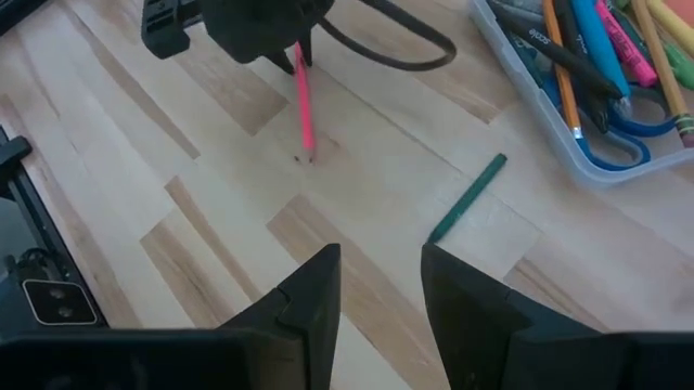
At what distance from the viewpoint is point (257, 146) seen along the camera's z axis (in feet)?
1.012

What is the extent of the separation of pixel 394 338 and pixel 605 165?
0.597 ft

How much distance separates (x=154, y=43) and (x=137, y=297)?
197 mm

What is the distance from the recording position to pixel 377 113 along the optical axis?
0.971ft

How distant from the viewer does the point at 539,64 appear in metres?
0.274

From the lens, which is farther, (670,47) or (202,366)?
(670,47)

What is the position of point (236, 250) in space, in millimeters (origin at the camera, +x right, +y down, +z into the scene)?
(-87, 42, 276)

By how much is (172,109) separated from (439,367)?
32.6 cm

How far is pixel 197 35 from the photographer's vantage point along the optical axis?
379mm

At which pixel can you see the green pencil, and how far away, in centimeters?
(466, 197), 25.4 centimeters

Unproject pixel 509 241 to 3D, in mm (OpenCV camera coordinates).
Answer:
(109, 30, 238)

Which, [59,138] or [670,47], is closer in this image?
[670,47]

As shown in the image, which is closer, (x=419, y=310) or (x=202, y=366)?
(x=202, y=366)

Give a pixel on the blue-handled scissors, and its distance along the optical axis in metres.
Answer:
(635, 114), 0.245 metres

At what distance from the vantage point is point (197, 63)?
0.363 m

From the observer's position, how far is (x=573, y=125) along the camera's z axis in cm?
23.8

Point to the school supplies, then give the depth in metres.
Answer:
[592, 54], 0.250 metres

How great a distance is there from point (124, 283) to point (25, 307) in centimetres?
6.3

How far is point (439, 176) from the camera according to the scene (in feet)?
0.869

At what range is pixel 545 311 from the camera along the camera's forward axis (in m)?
0.065
